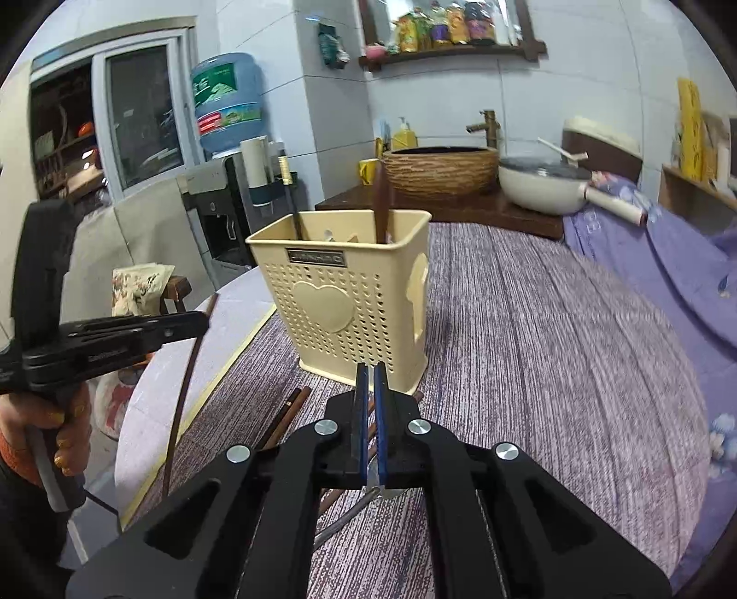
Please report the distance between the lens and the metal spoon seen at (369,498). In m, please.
0.172
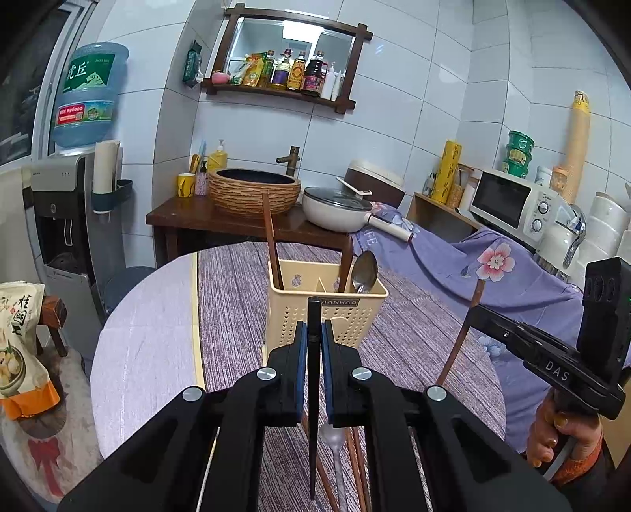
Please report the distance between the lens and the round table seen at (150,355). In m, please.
0.284
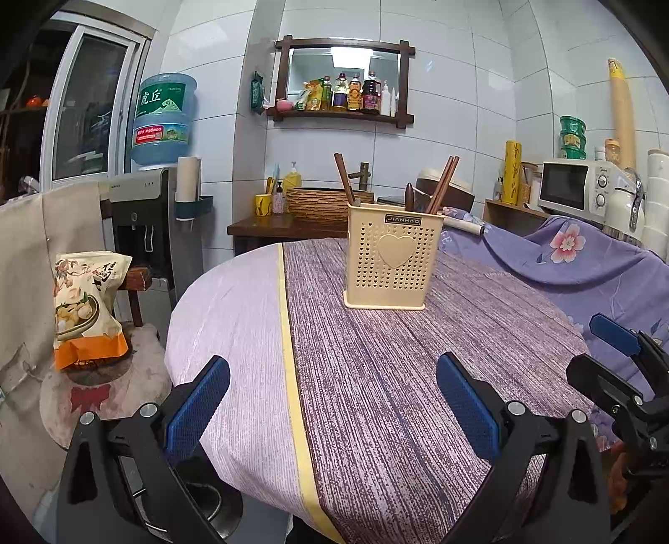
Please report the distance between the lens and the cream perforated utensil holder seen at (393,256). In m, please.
0.367
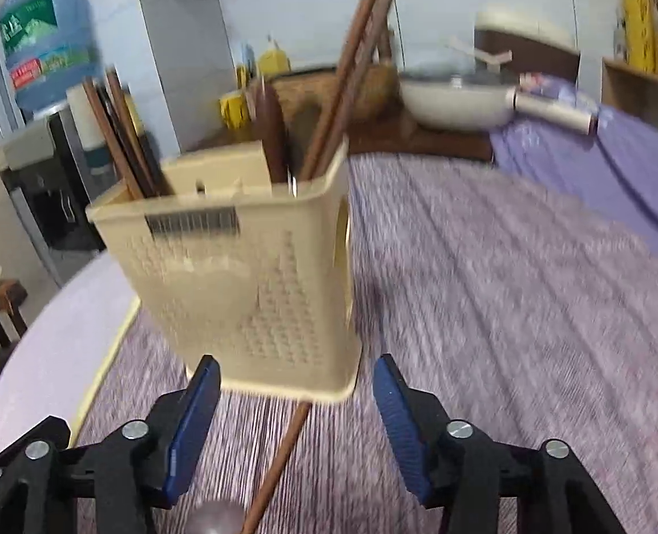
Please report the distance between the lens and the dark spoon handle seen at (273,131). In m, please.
0.180
